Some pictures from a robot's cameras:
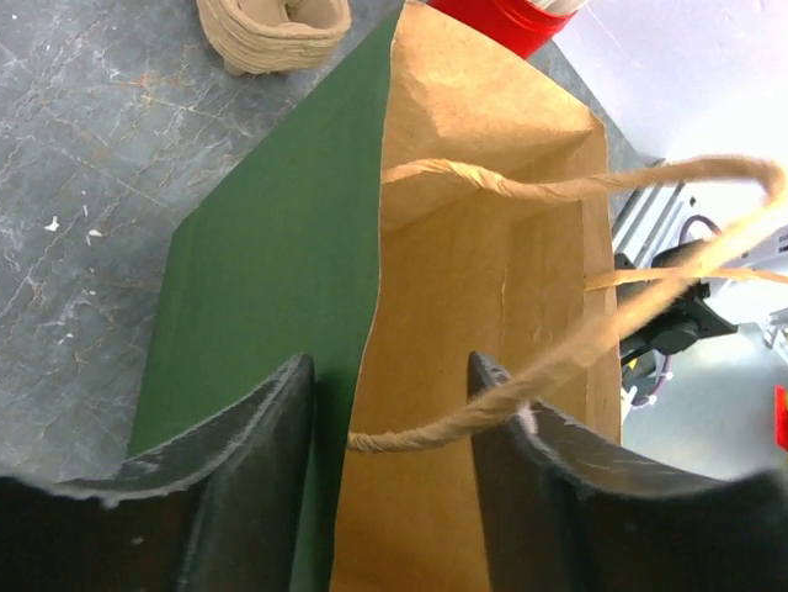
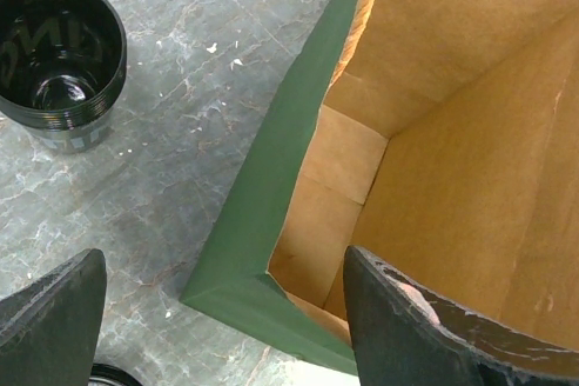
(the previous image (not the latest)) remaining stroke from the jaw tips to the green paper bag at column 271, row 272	5 cm.
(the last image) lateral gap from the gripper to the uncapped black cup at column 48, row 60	13 cm to the left.
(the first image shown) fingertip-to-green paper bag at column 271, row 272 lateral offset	4 cm to the left.
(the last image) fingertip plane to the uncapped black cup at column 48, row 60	23 cm.
